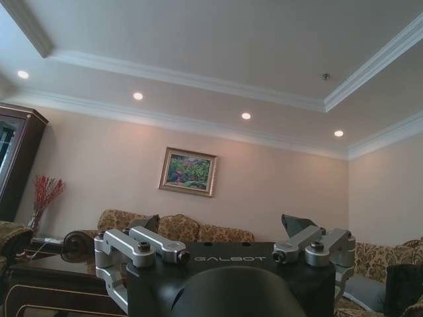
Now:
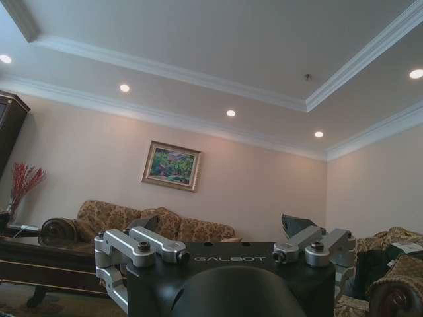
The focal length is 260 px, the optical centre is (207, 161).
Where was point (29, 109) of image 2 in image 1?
[47, 121]
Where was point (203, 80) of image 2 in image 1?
[217, 85]
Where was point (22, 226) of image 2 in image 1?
[45, 240]
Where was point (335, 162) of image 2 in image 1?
[357, 162]
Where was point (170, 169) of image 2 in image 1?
[187, 175]
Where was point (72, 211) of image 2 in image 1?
[92, 222]
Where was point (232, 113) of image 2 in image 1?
[248, 116]
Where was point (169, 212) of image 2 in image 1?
[187, 219]
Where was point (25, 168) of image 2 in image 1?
[46, 180]
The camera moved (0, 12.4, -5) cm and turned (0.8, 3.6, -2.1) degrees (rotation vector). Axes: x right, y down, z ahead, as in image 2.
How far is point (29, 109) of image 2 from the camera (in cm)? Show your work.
In image 1: (47, 121)
Lens distortion: small
Corrected for the turn = (47, 121) rotated by (-0.8, -3.6, 2.1) degrees = (26, 117)
Shift in y = 117 - 109 = 8 px, too small to triangulate
Depth by eye ~ 355.2 cm
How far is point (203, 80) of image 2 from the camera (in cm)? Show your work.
In image 1: (217, 85)
Lens distortion: small
Corrected for the turn = (217, 85) rotated by (-0.8, -3.6, 2.1) degrees = (203, 89)
Shift in y = 89 - 80 = 9 px, too small to triangulate
Depth by eye ~ 315.2 cm
